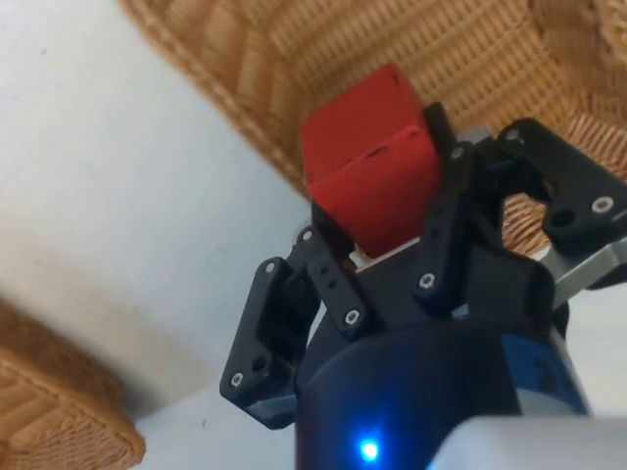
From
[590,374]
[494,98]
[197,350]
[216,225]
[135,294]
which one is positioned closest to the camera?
[494,98]

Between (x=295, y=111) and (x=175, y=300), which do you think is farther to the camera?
(x=175, y=300)

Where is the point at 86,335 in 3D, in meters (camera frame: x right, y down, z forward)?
(-0.193, 0.076, 0.506)

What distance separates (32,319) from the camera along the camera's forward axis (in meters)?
0.488

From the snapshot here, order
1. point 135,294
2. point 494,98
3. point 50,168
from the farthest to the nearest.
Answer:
point 135,294
point 50,168
point 494,98

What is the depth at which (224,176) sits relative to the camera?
41.0 cm

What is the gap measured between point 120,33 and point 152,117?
2.11 inches

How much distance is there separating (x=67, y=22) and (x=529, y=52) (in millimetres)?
265

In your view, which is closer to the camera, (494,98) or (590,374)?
(494,98)

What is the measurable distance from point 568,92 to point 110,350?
1.347ft

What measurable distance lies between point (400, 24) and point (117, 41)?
16.1 cm

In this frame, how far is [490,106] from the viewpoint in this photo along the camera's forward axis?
0.372 metres

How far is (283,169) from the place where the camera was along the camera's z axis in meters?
0.331

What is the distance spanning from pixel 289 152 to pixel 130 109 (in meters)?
0.114

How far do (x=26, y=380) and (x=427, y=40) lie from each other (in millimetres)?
361

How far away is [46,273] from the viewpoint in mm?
457

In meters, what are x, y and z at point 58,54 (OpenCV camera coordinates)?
(-0.148, -0.110, 0.346)

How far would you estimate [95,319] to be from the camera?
494mm

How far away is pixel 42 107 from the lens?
0.367 meters

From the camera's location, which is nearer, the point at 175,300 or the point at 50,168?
the point at 50,168

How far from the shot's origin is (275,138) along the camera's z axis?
323 mm

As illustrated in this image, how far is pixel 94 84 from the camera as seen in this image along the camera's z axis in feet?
1.181

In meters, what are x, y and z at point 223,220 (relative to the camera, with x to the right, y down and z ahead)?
(-0.067, -0.018, 0.435)
